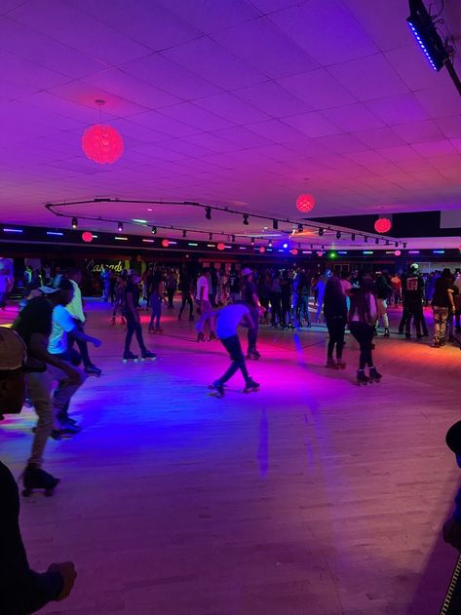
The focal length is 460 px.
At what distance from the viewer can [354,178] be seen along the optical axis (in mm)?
8211

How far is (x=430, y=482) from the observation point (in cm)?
307

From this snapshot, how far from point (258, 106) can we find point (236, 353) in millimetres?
2575

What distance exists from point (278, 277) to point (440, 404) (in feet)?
24.0

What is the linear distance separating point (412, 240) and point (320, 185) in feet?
50.4

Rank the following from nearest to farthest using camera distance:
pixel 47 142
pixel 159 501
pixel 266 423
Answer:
pixel 159 501, pixel 266 423, pixel 47 142

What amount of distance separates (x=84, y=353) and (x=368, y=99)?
4.45 metres

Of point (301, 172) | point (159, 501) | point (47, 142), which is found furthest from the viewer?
point (301, 172)

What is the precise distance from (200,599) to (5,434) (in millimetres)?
2660

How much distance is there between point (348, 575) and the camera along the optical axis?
84.7 inches

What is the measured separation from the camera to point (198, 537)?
2.45 m

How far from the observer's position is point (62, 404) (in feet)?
13.1

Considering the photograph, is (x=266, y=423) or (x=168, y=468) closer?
(x=168, y=468)

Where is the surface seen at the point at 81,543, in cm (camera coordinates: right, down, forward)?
(-78, 124, 239)

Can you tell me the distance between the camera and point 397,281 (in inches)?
431

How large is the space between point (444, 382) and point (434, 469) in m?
2.84

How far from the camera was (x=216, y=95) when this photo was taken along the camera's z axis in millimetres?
4367

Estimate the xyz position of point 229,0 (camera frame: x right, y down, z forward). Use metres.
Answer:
(-0.01, -1.90, 2.82)

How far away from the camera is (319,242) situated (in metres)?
25.4

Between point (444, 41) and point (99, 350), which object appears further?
point (99, 350)

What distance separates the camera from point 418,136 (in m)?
5.56

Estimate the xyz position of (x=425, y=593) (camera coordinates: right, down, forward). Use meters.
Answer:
(0.87, 1.28, 2.04)

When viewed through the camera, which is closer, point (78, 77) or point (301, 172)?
point (78, 77)
